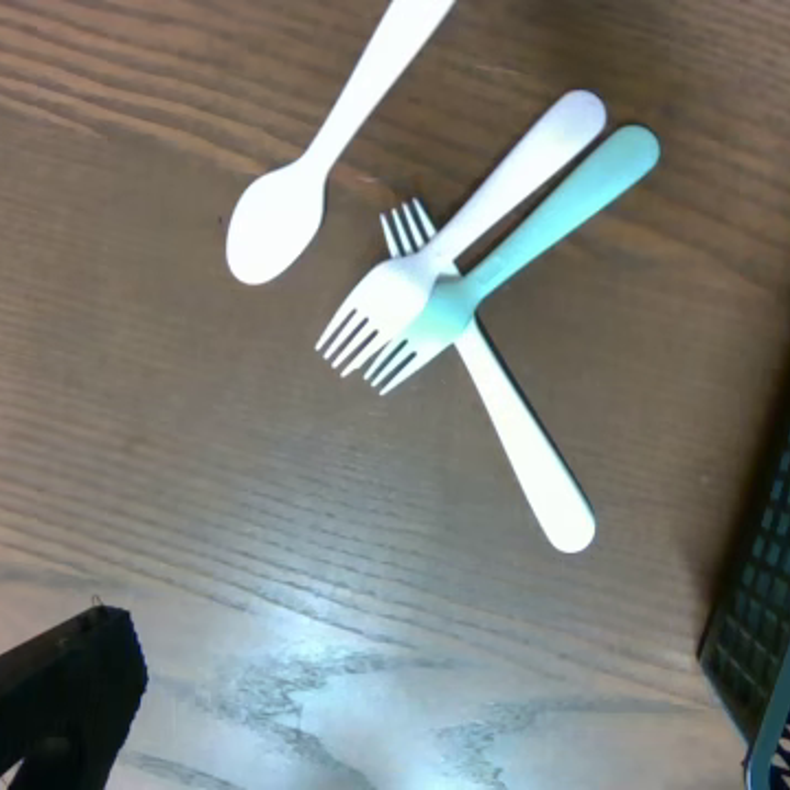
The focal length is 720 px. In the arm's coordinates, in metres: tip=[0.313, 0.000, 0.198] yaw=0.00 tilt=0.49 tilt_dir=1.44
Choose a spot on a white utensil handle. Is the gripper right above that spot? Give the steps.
White utensil handle: at (549, 483)
Going straight down, the gripper lands at: (426, 488)
Gap right in the picture ≈ 0.053 m
Gap up in the picture ≈ 0.002 m
Picture right, in the arm's axes = (cos(yaw), sin(yaw)) = (cos(0.00), sin(0.00)) = (1.000, 0.000)
Picture up, in the arm's axes = (-sin(yaw), cos(yaw)) = (0.000, 1.000)
Move = gap right · picture right + gap up · picture up = 0.053 · (1.000, 0.000) + 0.002 · (0.000, 1.000) = (0.053, 0.002) m
Target = tip + move = (0.313, 0.000) + (0.053, 0.002) = (0.366, 0.002) m
Length of the move = √(0.053² + 0.002²) = 0.053 m
Lined up (within 0.02 m)? 0.053 ≥ 0.02, so no
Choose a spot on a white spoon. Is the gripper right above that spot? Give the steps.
White spoon: at (275, 220)
Going straight down, the gripper lands at: (426, 488)
Gap right in the picture ≈ -0.063 m
Gap up in the picture ≈ 0.111 m
Picture right, in the arm's axes = (cos(yaw), sin(yaw)) = (cos(0.00), sin(0.00)) = (1.000, 0.000)
Picture up, in the arm's axes = (-sin(yaw), cos(yaw)) = (0.000, 1.000)
Move = gap right · picture right + gap up · picture up = -0.063 · (1.000, 0.000) + 0.111 · (0.000, 1.000) = (-0.063, 0.111) m
Target = tip + move = (0.313, 0.000) + (-0.063, 0.111) = (0.250, 0.111) m
Length of the move = √((-0.063)² + 0.111²) = 0.128 m
Lined up (within 0.02 m)? 0.128 ≥ 0.02, so no
